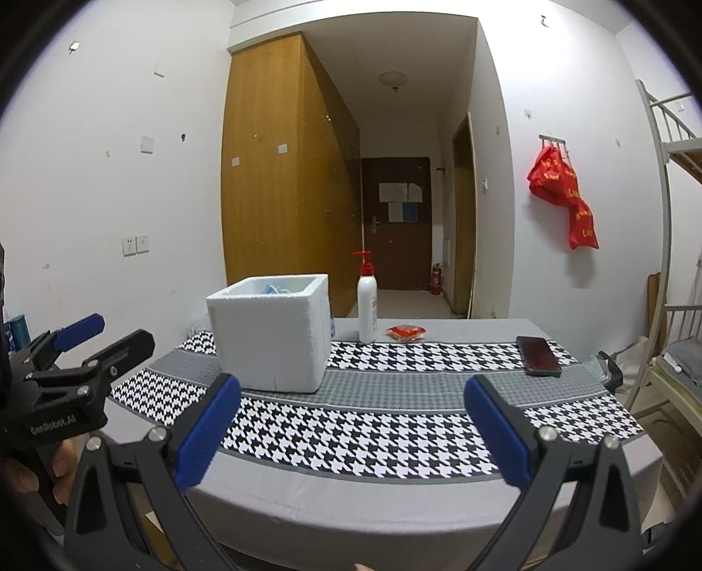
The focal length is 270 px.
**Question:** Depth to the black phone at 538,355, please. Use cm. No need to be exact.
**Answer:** 45

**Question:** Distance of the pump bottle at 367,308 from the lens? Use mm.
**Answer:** 571

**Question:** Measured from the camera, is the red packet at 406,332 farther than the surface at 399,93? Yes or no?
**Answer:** no

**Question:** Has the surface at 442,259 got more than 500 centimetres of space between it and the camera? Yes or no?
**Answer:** no

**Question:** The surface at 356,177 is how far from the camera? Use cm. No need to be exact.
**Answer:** 351

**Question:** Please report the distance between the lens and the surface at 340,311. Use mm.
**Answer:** 2807

